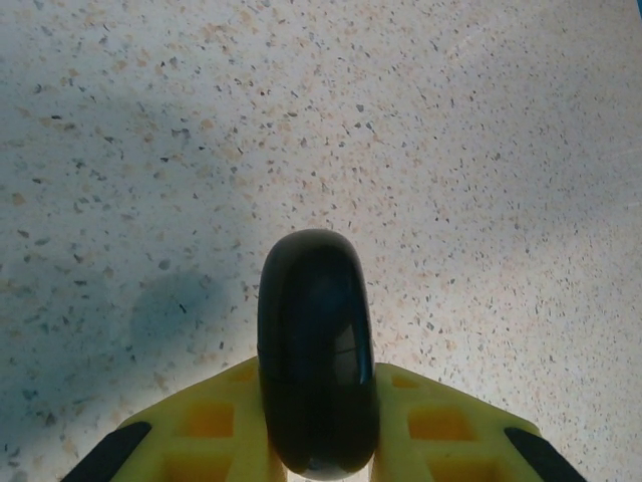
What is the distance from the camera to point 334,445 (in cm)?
6.4

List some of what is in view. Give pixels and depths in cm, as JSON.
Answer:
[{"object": "black round charging case", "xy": [315, 322], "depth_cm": 6.3}]

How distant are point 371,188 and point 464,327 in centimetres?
8.7

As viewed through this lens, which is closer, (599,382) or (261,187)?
(261,187)

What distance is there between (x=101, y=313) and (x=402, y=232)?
125 millimetres

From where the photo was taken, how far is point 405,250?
0.593ft

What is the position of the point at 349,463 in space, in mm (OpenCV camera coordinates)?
(5, 38, 66)

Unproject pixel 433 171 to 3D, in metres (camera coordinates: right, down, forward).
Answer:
(0.058, -0.035, 0.200)

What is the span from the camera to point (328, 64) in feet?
0.558

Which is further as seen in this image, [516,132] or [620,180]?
[620,180]

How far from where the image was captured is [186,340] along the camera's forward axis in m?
0.121

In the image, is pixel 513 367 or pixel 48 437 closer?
pixel 48 437

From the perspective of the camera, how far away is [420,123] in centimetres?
20.0

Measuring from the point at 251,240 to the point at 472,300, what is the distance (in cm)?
12.7

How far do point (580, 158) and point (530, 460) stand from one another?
322mm

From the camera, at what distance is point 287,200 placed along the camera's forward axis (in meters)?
0.148

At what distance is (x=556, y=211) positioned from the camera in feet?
0.886

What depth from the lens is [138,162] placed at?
12.0 cm
